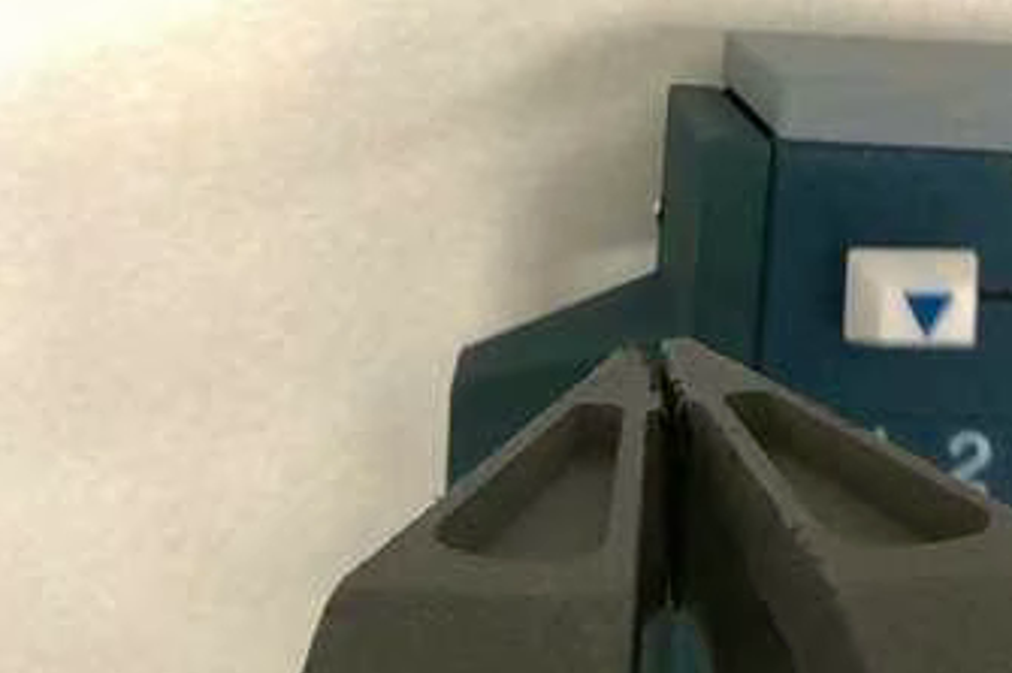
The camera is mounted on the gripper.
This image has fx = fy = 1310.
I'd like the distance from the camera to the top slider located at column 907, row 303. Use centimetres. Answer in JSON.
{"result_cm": 19.7}
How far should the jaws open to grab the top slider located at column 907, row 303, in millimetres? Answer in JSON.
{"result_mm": 20}
